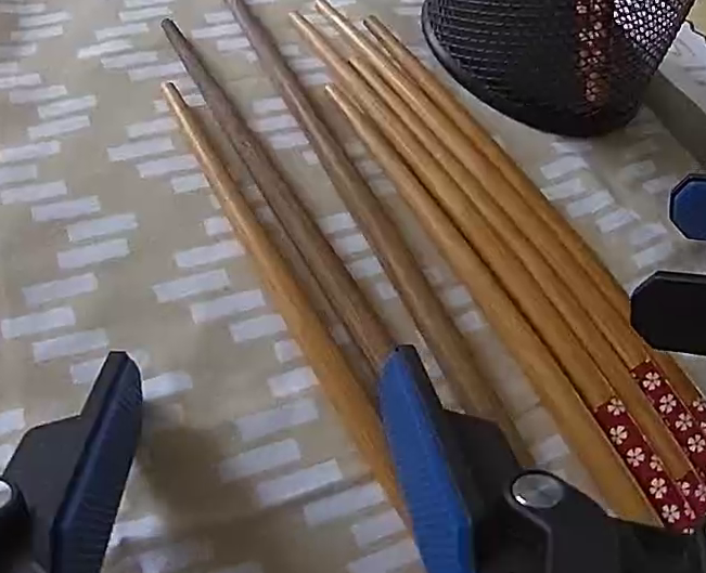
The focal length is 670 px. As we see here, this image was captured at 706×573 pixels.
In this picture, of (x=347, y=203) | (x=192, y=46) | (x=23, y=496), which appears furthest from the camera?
(x=192, y=46)

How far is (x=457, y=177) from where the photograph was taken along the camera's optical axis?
17.1cm

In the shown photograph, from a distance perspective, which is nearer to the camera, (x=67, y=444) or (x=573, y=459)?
(x=67, y=444)

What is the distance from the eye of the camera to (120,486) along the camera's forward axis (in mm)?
99

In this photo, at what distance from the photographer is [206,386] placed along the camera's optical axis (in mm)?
131

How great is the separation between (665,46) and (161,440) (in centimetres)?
17.6

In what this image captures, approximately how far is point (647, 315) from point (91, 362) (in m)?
0.117

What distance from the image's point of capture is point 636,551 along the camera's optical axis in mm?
79

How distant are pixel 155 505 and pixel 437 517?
57mm

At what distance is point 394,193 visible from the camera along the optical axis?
0.544ft

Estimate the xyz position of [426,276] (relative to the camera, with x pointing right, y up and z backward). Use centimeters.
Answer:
(1.7, 0.2, -15.4)

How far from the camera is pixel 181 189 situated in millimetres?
155

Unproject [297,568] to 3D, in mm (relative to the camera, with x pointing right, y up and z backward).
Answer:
(-9, -53, -117)

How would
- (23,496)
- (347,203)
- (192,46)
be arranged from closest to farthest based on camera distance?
(23,496), (347,203), (192,46)

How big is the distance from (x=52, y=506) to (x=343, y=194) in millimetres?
107

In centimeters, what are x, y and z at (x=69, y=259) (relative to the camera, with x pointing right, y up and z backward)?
(-6.2, 0.5, -13.9)

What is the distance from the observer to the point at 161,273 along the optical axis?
142 millimetres

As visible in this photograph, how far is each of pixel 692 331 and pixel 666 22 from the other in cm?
9.2

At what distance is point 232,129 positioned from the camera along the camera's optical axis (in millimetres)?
166

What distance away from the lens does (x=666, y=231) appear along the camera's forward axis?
181 millimetres

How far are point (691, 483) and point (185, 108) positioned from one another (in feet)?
0.513

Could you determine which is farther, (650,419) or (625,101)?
(625,101)

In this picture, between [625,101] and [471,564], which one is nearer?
[471,564]
